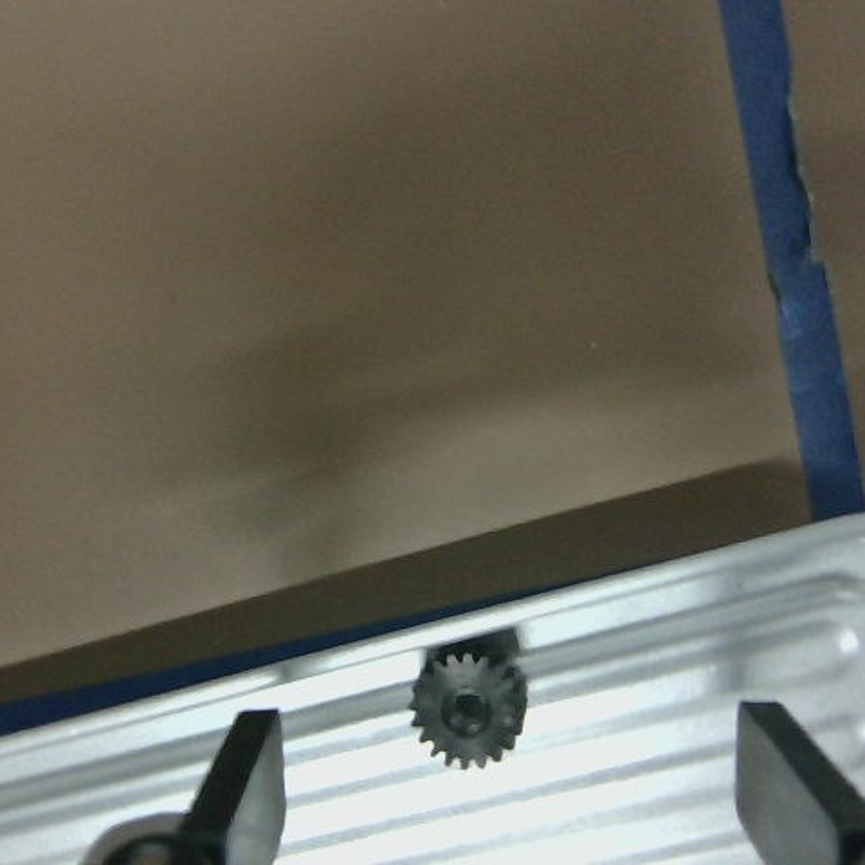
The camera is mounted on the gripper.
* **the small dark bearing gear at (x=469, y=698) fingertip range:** 1 centimeter
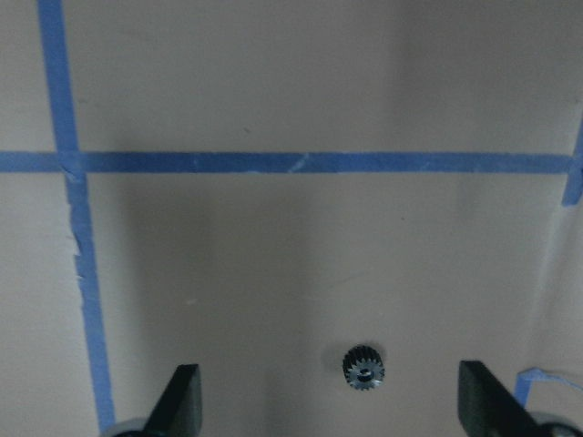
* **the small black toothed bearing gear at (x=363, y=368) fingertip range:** 7 centimeters
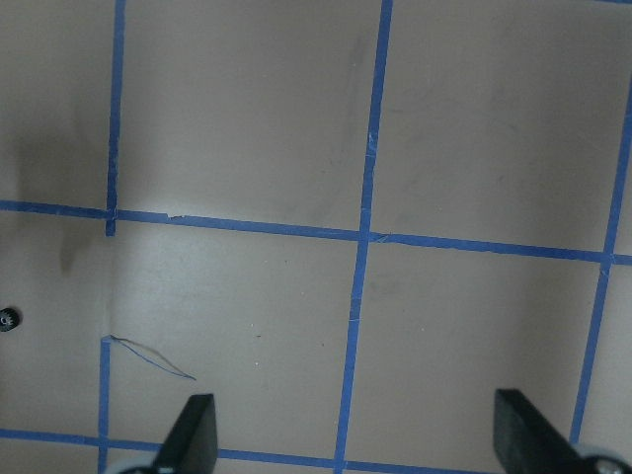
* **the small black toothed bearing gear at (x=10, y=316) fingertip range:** 43 centimeters
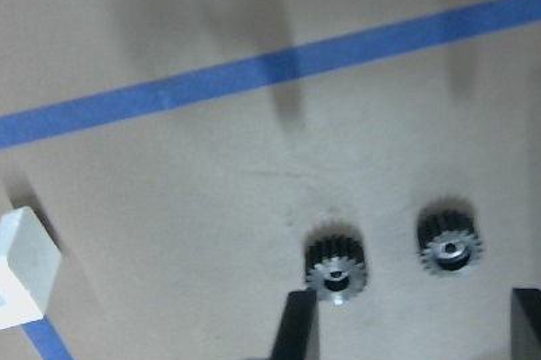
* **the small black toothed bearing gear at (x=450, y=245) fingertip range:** 6 centimeters
